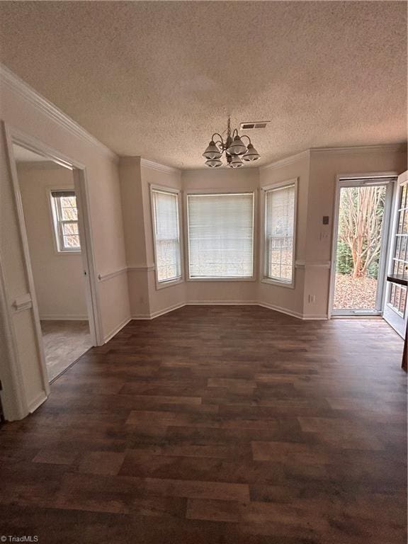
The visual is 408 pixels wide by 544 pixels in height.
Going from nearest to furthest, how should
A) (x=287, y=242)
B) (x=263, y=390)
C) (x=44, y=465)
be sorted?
(x=44, y=465) < (x=263, y=390) < (x=287, y=242)

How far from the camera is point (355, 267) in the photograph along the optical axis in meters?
4.77

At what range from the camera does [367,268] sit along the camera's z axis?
15.3 ft

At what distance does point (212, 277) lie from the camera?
15.1 feet

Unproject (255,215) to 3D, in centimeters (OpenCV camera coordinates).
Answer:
(97, -107, 431)

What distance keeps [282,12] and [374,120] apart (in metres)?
1.92

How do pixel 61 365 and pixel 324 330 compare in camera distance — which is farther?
pixel 324 330

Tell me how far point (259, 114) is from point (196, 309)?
3.19 metres

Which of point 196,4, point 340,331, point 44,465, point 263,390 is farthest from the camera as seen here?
point 340,331

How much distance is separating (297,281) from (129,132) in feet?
10.6

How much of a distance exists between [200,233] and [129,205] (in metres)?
1.43

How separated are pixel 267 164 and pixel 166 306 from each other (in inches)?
124

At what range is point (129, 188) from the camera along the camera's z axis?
3.68 meters

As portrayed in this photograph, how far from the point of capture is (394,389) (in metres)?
2.07

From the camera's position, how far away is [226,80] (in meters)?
1.79

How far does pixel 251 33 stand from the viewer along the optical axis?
1.37m

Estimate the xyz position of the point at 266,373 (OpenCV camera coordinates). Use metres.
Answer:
(0.64, 1.04, 2.34)

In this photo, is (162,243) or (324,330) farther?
(162,243)

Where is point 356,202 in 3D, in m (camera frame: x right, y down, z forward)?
(3.10, -1.40, 4.63)

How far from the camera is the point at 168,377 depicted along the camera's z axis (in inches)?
91.2

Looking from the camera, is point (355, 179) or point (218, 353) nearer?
point (218, 353)

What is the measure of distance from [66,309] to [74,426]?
273cm

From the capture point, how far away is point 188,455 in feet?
4.89
